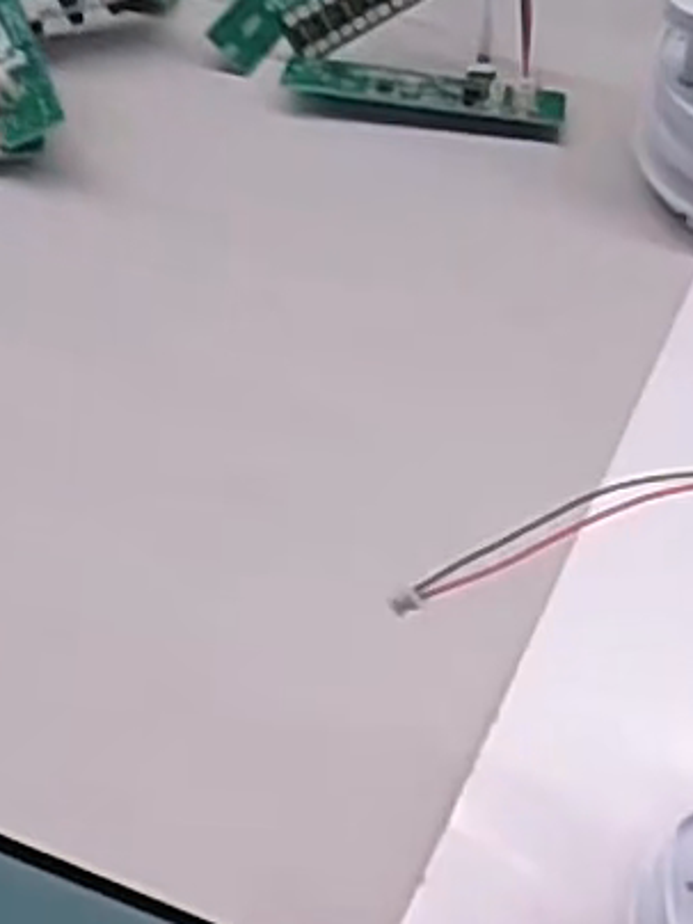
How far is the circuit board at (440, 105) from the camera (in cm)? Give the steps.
Opposite edges: (281, 80), (566, 114)
Real size ≈ 8.4 cm
Size in pixels = sqrt((566 - 281)^2 + (114 - 80)^2) = 287 px
Focal length ≈ 1320 px
Depth = focal length * real size / size in pixels = 1320 * 8.4 / 287 = 38.6 cm
